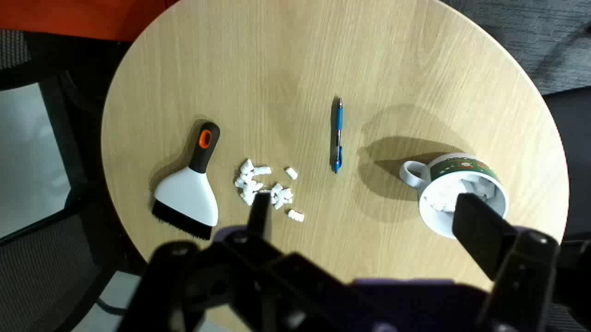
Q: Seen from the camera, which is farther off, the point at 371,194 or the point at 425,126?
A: the point at 371,194
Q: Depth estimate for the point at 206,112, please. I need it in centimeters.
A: 61.6 centimetres
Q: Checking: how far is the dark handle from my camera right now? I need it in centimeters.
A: 62.2 centimetres
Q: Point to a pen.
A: 338,127
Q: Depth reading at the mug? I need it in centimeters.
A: 48.7 centimetres
